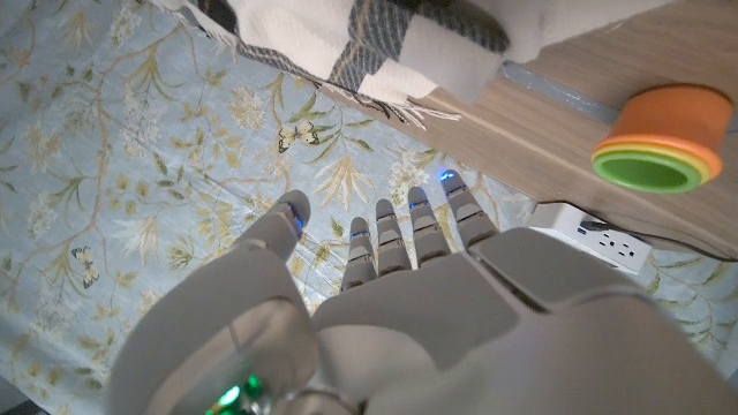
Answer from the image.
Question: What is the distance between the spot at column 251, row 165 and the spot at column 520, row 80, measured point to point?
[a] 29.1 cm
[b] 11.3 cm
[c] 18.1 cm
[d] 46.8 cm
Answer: [d] 46.8 cm

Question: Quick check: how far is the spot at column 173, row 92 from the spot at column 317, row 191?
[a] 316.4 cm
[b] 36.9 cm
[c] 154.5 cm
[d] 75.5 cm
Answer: [b] 36.9 cm

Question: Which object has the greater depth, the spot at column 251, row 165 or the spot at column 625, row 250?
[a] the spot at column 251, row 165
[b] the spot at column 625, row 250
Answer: [a] the spot at column 251, row 165

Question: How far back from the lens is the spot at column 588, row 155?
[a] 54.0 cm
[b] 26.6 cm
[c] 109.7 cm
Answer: [b] 26.6 cm

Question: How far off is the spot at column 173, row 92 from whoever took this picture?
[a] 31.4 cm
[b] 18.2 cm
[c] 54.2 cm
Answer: [c] 54.2 cm

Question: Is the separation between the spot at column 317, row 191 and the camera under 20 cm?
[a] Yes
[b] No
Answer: [b] No

